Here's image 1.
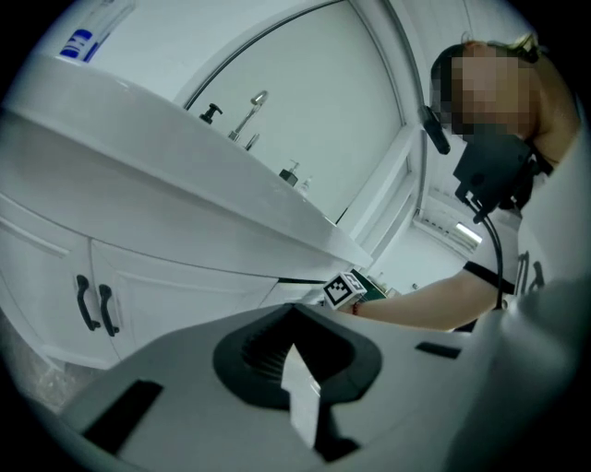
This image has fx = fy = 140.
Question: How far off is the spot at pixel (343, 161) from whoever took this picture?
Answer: Relative to the camera, the spot at pixel (343, 161) sits at a depth of 109.4 centimeters.

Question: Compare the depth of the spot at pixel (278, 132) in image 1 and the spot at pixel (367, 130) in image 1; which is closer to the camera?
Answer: Of the spot at pixel (278, 132) in image 1 and the spot at pixel (367, 130) in image 1, the shallower in depth is the spot at pixel (278, 132) in image 1.

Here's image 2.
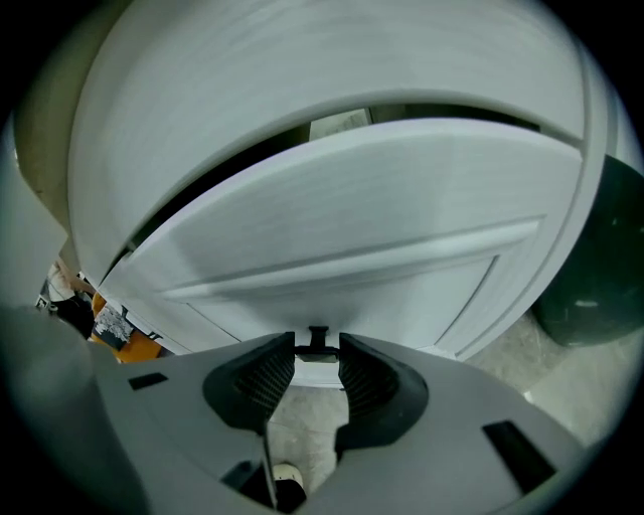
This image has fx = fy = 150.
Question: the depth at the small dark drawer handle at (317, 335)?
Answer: From the lens, the small dark drawer handle at (317, 335) is about 11.6 centimeters away.

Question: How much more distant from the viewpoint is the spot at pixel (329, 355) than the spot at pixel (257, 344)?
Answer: Along the depth axis, the spot at pixel (329, 355) lies beyond the spot at pixel (257, 344) by 2.2 centimeters.

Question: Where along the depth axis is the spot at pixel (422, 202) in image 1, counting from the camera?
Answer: From where the picture was taken, the spot at pixel (422, 202) in image 1 is about 254.6 centimeters away.

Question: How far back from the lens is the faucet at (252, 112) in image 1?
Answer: Seen from the camera, the faucet at (252, 112) in image 1 lies at a depth of 36.6 centimeters.

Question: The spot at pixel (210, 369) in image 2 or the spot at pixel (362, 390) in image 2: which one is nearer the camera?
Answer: Of the spot at pixel (210, 369) in image 2 and the spot at pixel (362, 390) in image 2, the shallower in depth is the spot at pixel (210, 369) in image 2.

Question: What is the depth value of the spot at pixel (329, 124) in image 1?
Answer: The spot at pixel (329, 124) in image 1 sits 82.4 centimeters from the camera.

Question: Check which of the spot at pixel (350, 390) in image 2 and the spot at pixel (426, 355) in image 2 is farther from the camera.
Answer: Measured from the camera, the farther of the spot at pixel (350, 390) in image 2 and the spot at pixel (426, 355) in image 2 is the spot at pixel (350, 390) in image 2.

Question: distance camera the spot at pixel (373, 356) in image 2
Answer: Seen from the camera, the spot at pixel (373, 356) in image 2 lies at a depth of 7.1 centimeters.

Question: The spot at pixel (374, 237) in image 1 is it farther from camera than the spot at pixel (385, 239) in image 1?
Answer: No.

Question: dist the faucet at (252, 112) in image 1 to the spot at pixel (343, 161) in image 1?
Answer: The faucet at (252, 112) in image 1 and the spot at pixel (343, 161) in image 1 sit about 95.0 centimeters from each other.

